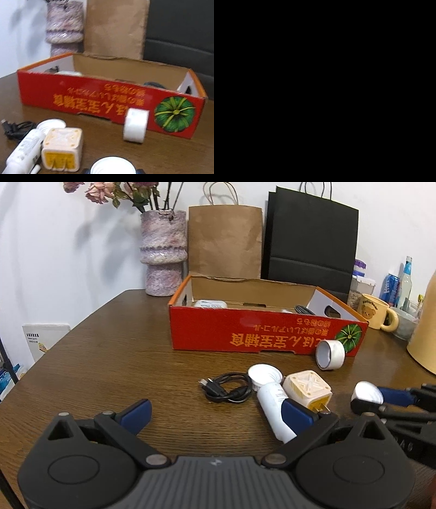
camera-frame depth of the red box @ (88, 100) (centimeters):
28.9
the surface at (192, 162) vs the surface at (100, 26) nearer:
surface at (192, 162)
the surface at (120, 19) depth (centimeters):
54.5
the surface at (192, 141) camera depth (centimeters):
24.9
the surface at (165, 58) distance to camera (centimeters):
47.8
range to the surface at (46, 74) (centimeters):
29.7
